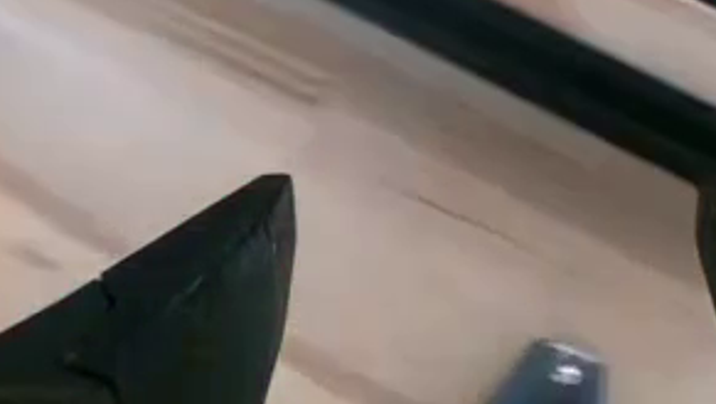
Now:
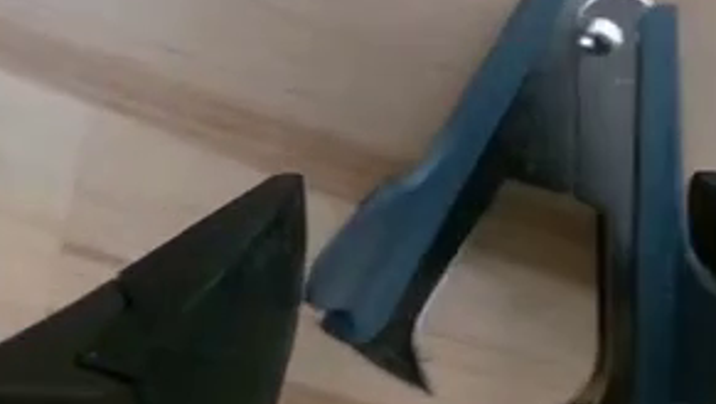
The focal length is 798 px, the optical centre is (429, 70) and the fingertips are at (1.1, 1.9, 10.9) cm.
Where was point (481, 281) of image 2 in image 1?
out of view
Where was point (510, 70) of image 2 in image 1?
[520, 385]
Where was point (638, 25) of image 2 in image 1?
[585, 372]
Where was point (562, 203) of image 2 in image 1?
out of view
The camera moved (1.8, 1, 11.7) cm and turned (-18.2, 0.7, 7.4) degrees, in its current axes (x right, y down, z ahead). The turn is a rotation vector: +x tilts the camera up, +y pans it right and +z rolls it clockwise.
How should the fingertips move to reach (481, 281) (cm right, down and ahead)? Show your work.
Match in image 1: out of view, so can't triangulate
Estimated depth ≈ 11.8 cm
Right of the camera = (x − centre x) × depth ÷ focal length = (481 − 429) × 11.8 ÷ 798 = 0.8 cm
Down from the camera = (y − centre y) × depth ÷ focal length = (281 − 70) × 11.8 ÷ 798 = 3.1 cm
Offset = (right, down, depth) − fingertips = (0.8, 3.1, 11.8) − (1.1, 1.9, 10.9) = (-0.3, 1.2, 0.9) cm
If I closed now, would that point be between the fingertips? maybe
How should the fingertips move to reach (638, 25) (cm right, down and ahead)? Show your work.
Match in image 1: (585, 372)
Lens distortion: small
Corrected for the turn = (585, 372) rotated by (18.2, -0.7, -7.4) degrees = (585, 85)
Shift in y = 85 − 25 = 60 px
Pixels from centre = 85 − 70 = 15 px
Depth = (focal length × move down − pixels from centre × move ahead) ÷ shift = (798 × 1 − 15 × 11.7) ÷ 60 = (798 − 175.5) ÷ 60 = 622.5 ÷ 60 = 10.4 cm
Right of the camera = (x − centre x) × depth ÷ focal length = (638 − 429) × 10.4 ÷ 798 = 2.7 cm
Down from the camera = (y − centre y) × depth ÷ focal length = (25 − 70) × 10.4 ÷ 798 = -0.6 cm
Offset = (right, down, depth) − fingertips = (2.7, -0.6, 10.4) − (1.1, 1.9, 10.9) = (1.6, -2.5, -0.5) cm
If I closed now, would that point be between the fingertips? no
